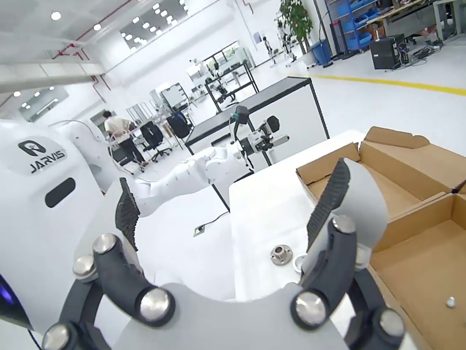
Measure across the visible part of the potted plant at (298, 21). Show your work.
Real span ≈ 43.2 cm
Edges: (289, 27), (308, 16)
Span in pixels = √((308 - 289)² + (27 - 16)²) = 22 px
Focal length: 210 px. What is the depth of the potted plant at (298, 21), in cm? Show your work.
Distance from the camera = focal length × real span / span in pixels = 210 × 43.2 / 22 = 412.4 cm
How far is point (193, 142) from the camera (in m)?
1.113
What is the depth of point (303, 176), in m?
0.687
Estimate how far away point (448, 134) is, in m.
1.455
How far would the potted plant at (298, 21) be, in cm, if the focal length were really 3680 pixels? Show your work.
Distance from the camera = focal length × real span / span in pixels = 3680 × 43.2 / 22 = 7226.2 cm
